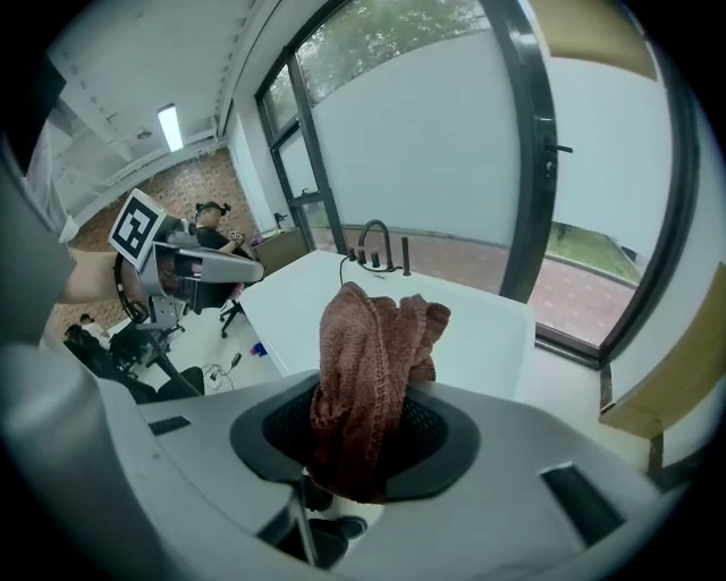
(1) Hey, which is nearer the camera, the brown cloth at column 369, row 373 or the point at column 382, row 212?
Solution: The brown cloth at column 369, row 373.
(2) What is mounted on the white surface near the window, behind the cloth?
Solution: A dark, curved faucet
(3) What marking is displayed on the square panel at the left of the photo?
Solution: A black-and-white square marker pattern
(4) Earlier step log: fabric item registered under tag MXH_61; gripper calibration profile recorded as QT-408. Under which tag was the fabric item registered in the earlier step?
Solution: MXH_61
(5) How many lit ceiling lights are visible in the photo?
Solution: There is one lit ceiling light.
